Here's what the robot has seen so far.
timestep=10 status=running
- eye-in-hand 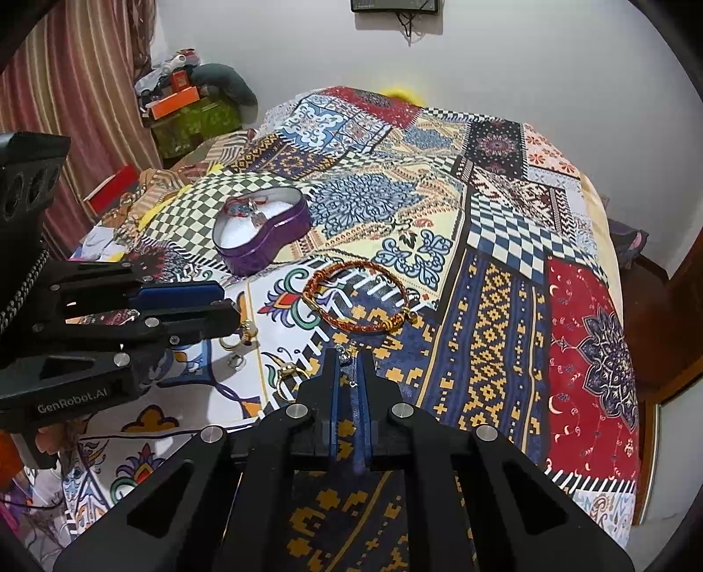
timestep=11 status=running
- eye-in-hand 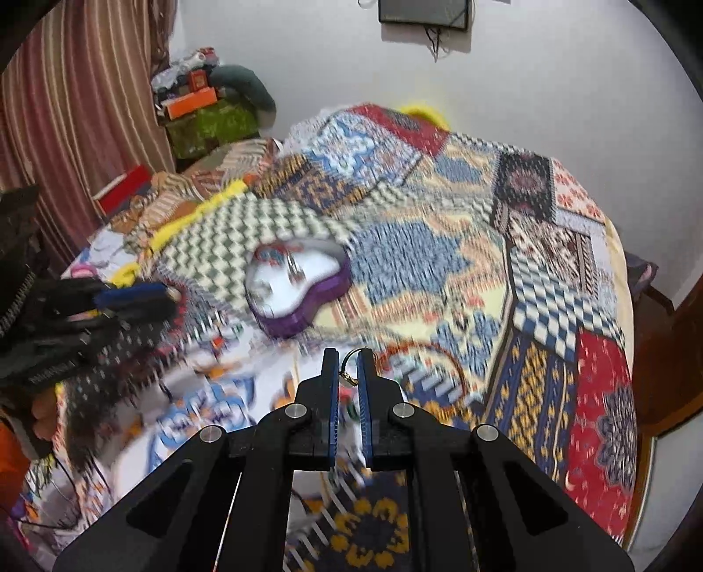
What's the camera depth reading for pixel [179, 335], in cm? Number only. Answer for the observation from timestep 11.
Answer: 23.3
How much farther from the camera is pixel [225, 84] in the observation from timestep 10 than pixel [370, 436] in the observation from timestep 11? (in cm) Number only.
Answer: 104.6
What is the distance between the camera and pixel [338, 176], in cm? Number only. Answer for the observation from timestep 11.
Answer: 46.0
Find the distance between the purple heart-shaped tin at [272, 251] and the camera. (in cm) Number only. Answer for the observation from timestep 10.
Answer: 24.7
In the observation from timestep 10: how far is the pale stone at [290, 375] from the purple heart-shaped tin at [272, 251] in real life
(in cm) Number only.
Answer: 13.9
